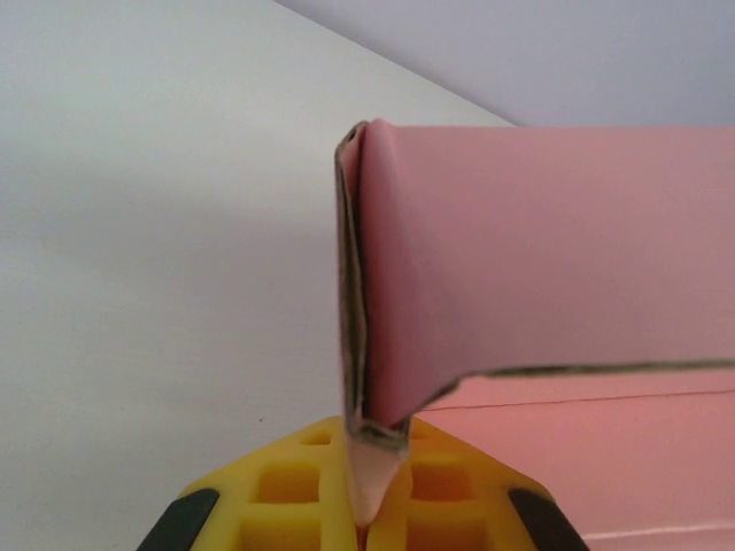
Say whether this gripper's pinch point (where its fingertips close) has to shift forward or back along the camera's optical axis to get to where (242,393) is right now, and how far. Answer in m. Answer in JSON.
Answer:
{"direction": "forward", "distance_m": 0.136}

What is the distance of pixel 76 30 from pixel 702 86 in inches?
28.98

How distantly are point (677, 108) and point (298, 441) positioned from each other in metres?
0.776

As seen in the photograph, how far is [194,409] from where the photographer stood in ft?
0.700

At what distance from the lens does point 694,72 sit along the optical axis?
59.6 cm

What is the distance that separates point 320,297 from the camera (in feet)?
0.933

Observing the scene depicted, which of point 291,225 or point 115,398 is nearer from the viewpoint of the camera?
point 115,398

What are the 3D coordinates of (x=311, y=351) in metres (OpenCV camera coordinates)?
(-0.030, 0.044, 0.261)

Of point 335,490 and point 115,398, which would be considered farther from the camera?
point 115,398

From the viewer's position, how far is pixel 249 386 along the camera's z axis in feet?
0.762

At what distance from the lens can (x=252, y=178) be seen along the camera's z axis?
1.008 feet

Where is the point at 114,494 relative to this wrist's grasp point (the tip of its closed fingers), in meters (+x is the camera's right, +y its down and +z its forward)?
(-0.103, 0.054, 0.088)

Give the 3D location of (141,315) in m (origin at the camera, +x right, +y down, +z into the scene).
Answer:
(-0.111, 0.020, 0.224)

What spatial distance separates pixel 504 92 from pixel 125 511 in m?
0.614

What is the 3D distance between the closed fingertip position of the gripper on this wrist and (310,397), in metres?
0.159

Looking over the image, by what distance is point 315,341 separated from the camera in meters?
0.265

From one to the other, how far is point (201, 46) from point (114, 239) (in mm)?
199

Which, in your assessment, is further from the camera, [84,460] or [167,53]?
[167,53]

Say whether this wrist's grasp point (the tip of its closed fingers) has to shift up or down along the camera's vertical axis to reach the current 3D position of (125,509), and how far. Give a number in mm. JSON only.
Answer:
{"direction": "down", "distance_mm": 60}

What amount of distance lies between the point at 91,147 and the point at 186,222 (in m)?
0.069

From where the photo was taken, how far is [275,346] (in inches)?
9.89

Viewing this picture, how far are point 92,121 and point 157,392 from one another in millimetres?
172

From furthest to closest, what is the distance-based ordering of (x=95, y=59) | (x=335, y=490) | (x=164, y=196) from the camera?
(x=95, y=59) → (x=164, y=196) → (x=335, y=490)

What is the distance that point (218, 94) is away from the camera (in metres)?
0.334

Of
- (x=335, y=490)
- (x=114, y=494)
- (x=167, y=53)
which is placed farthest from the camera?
(x=167, y=53)

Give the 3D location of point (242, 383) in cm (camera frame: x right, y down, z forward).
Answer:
(-6.2, 5.6, 23.1)

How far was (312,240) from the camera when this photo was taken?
1.004 ft
